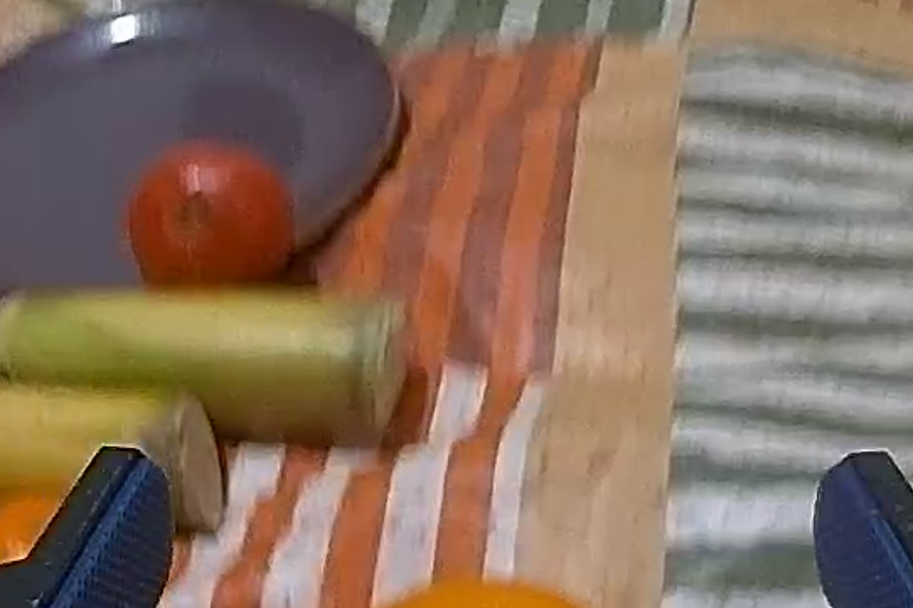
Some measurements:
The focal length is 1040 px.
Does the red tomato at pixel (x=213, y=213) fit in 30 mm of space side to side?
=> No.
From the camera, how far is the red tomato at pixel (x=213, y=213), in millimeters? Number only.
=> 269
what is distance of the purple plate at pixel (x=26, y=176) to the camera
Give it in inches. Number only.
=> 14.4
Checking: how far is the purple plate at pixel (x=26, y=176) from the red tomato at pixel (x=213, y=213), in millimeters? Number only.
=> 141
